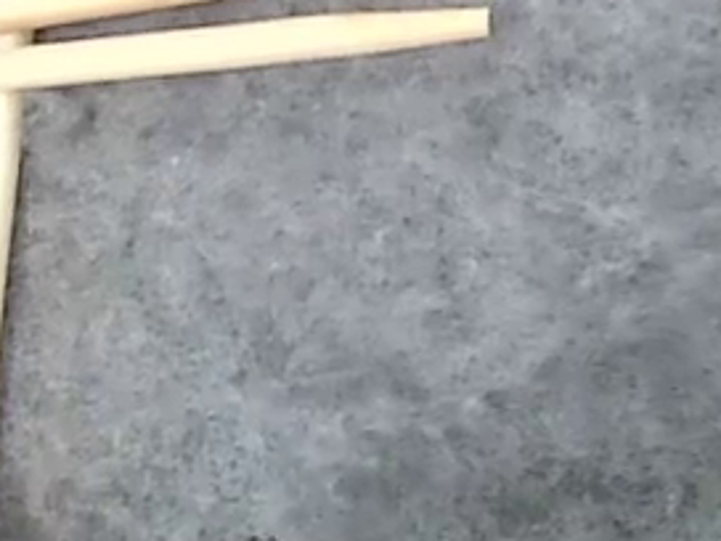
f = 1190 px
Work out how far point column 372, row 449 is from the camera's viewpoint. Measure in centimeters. 15.4 centimeters.
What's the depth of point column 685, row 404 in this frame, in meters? 0.149 meters.
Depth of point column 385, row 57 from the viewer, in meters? 0.172 meters.
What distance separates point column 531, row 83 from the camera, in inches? 6.6 inches.
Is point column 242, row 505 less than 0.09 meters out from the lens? No.
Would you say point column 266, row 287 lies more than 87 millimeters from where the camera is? Yes.
